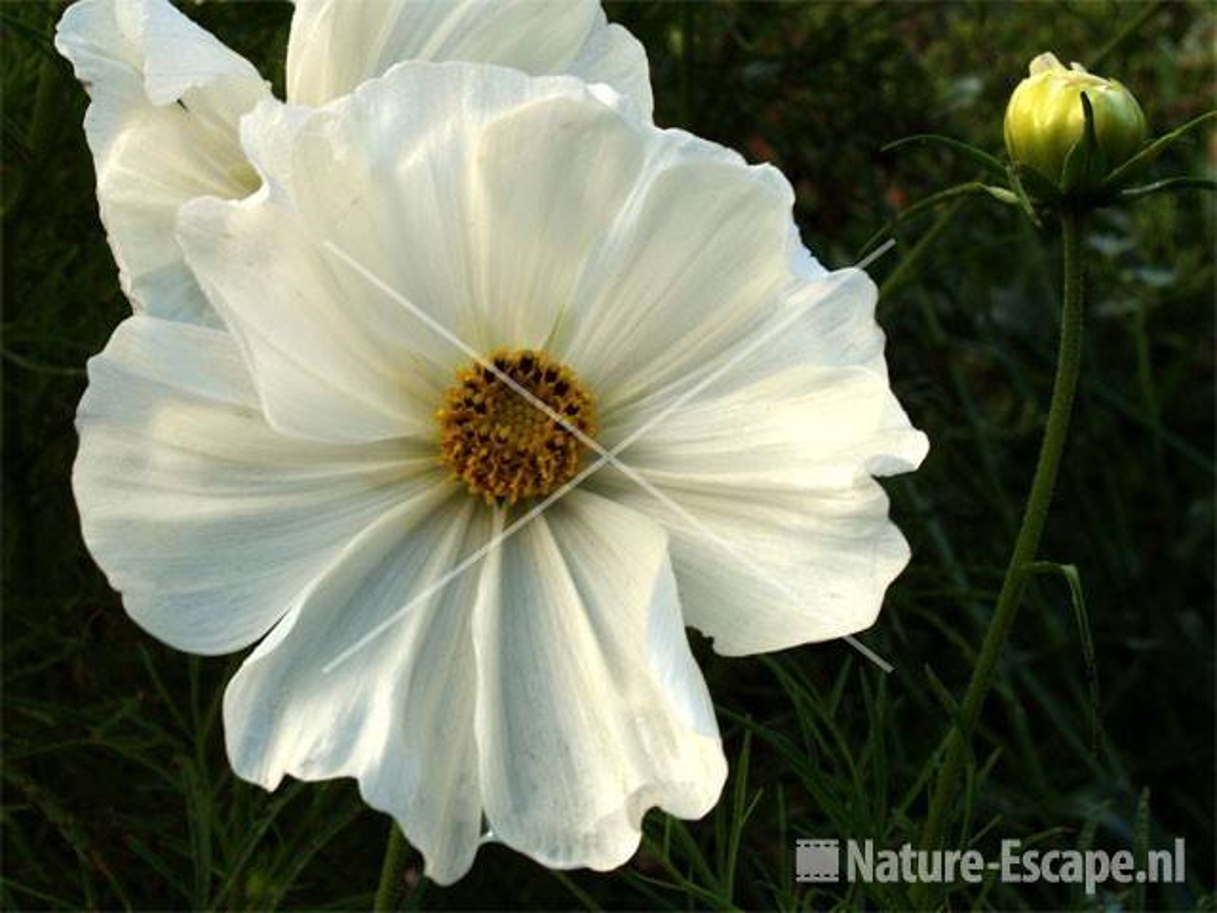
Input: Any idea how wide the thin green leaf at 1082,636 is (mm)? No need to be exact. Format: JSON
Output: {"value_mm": 1}
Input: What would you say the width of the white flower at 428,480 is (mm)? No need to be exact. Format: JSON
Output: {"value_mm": 76}
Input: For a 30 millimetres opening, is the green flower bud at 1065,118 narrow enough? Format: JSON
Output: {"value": true}
